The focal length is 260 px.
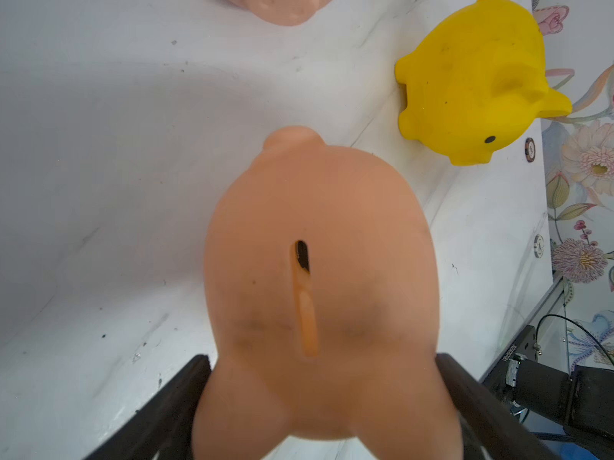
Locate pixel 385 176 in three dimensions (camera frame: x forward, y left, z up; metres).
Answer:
(0.078, -0.024, 0.016)

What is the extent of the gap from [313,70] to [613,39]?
0.591 metres

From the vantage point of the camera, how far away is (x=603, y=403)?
275 millimetres

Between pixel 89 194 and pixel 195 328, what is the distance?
0.273 feet

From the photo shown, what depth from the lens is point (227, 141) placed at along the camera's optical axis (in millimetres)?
160

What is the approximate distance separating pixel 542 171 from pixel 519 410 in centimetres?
39.0

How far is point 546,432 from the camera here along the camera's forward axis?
0.324 metres

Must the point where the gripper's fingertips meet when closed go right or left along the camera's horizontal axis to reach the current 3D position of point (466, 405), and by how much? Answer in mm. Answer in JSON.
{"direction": "right", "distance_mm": 41}

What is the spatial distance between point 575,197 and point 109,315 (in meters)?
0.741

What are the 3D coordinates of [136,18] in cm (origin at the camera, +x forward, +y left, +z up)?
(13.5, 8.7, 10.2)

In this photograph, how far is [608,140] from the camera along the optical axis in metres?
0.432

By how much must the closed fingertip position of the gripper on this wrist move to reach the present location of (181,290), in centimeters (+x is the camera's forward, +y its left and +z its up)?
(5.4, 7.6, 1.7)

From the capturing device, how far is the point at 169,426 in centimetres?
7.3

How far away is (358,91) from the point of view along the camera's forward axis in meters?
0.215

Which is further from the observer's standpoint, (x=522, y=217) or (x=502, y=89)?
(x=522, y=217)

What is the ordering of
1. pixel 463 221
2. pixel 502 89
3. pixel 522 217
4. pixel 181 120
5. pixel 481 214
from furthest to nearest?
pixel 522 217 → pixel 481 214 → pixel 463 221 → pixel 502 89 → pixel 181 120

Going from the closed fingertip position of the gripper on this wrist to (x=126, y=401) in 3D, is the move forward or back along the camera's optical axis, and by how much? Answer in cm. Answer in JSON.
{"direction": "forward", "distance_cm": 4.2}

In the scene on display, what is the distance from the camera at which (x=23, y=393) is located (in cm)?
12.0

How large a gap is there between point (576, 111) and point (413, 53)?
48.5 centimetres

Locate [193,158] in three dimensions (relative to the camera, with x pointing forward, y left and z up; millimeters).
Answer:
(151, 64, 38)

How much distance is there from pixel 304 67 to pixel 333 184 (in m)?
0.151

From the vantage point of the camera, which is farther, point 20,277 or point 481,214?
point 481,214

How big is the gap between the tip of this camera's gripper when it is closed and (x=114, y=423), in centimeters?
11.7

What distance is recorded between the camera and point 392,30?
237 millimetres

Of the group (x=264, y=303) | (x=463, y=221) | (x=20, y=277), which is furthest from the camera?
(x=463, y=221)

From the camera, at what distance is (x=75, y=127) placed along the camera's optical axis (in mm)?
125

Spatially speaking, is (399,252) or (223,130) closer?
(399,252)
